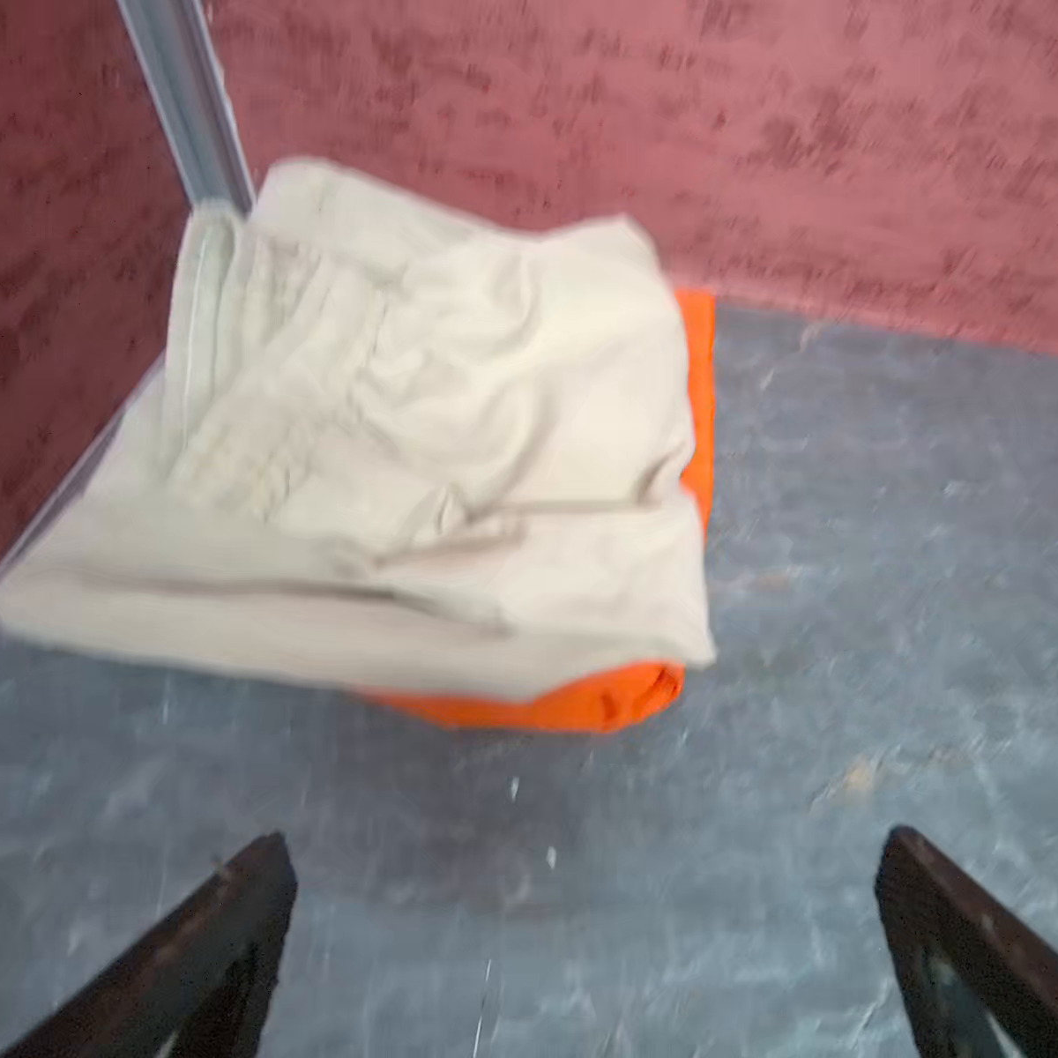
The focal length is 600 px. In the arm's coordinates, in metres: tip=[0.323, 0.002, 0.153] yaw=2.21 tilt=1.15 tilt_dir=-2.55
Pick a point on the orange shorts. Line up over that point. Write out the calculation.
Orange shorts: pixel (616, 699)
Where the gripper would land: (532, 969)
Error right in the picture: about 0.031 m
Error up in the picture: about 0.090 m
Picture right, in the arm's axes = (cos(yaw), sin(yaw)) = (cos(2.21), sin(2.21)) = (-0.597, 0.803)
Picture up, in the arm's axes = (-sin(yaw), cos(yaw)) = (-0.803, -0.597)
Move = error right * picture right + error up * picture up = 0.031 * (-0.597, 0.803) + 0.090 * (-0.803, -0.597) = (-0.091, -0.029) m
Target = tip + move = (0.323, 0.002) + (-0.091, -0.029) = (0.232, -0.027) m
Length of the move = sqrt((-0.091)^2 + (-0.029)^2) = 0.096 m
Lined up already (within 0.02 m)? 0.096 >= 0.02, so no
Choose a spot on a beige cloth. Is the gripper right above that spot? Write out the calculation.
Beige cloth: pixel (387, 497)
Where the gripper would land: (532, 969)
Error right in the picture: about -0.073 m
Error up in the picture: about 0.151 m
Picture right, in the arm's axes = (cos(yaw), sin(yaw)) = (cos(2.21), sin(2.21)) = (-0.597, 0.803)
Picture up, in the arm's axes = (-sin(yaw), cos(yaw)) = (-0.803, -0.597)
Move = error right * picture right + error up * picture up = -0.073 * (-0.597, 0.803) + 0.151 * (-0.803, -0.597) = (-0.078, -0.149) m
Target = tip + move = (0.323, 0.002) + (-0.078, -0.149) = (0.245, -0.147) m
Length of the move = sqrt((-0.078)^2 + (-0.149)^2) = 0.168 m
Lined up (within 0.02 m)? 0.168 >= 0.02, so no
